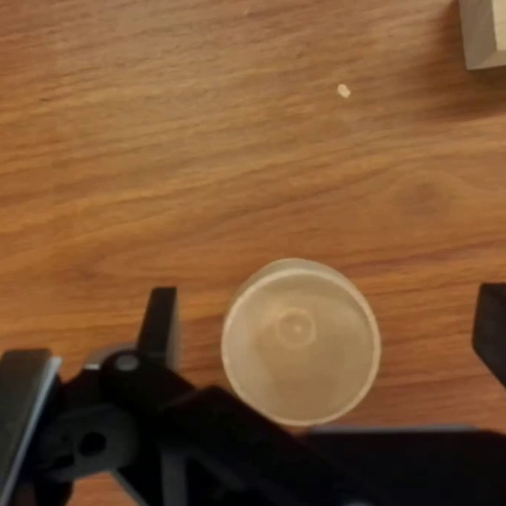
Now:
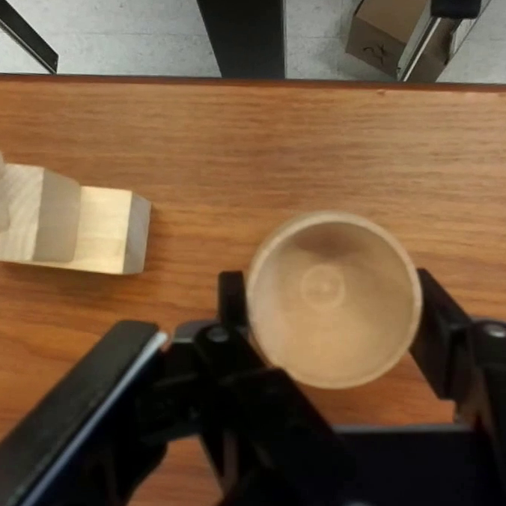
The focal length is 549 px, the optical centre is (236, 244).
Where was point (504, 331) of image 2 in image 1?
on the gripper
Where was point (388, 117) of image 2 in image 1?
out of view
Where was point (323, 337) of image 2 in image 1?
out of view
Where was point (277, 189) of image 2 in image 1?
out of view
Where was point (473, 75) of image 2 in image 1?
out of view
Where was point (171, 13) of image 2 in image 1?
out of view
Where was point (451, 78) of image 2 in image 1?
out of view
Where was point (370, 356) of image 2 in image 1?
out of view
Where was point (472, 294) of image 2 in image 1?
out of view
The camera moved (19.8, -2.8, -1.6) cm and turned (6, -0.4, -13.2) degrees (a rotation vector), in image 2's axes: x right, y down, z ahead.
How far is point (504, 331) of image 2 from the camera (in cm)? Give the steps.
Same point in image 1: it moves with the camera, so can't triangulate
Depth by eye ≈ 12.6 cm
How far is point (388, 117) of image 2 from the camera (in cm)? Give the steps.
Same point in image 1: out of view, so can't triangulate
Depth by eye ≈ 21.7 cm
